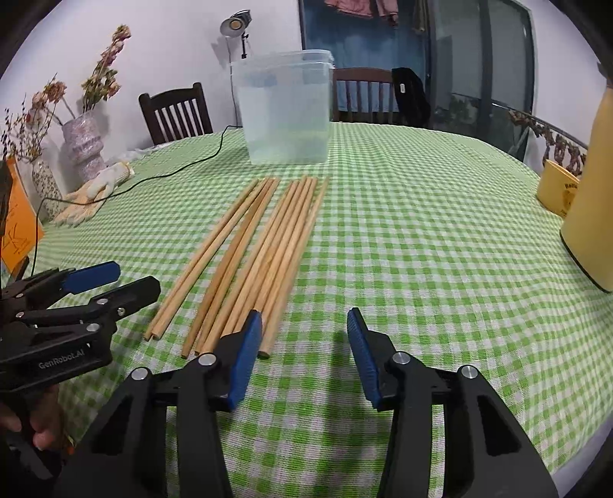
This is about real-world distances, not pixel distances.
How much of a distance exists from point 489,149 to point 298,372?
0.725 metres

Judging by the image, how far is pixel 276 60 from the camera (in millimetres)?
237

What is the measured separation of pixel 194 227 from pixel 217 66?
5.883 feet

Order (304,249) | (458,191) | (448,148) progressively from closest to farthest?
1. (304,249)
2. (458,191)
3. (448,148)

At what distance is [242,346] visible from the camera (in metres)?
0.085

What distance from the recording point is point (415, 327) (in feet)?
0.423

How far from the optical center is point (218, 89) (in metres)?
1.351

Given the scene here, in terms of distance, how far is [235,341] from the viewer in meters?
0.088

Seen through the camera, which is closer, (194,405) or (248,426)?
(194,405)

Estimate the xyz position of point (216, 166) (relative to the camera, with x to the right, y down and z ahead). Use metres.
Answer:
(-0.155, -0.157, 0.381)

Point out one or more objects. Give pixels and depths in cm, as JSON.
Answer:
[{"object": "tub", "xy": [286, 111], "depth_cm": 29.5}]

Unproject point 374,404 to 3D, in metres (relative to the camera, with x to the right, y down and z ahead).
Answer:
(0.023, 0.049, 0.063)

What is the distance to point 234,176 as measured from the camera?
0.325m

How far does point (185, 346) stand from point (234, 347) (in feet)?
0.220

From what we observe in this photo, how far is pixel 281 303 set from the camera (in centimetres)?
14.9

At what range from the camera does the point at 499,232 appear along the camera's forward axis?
0.633 ft

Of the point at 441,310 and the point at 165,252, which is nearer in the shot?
the point at 441,310

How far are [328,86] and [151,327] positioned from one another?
0.348m
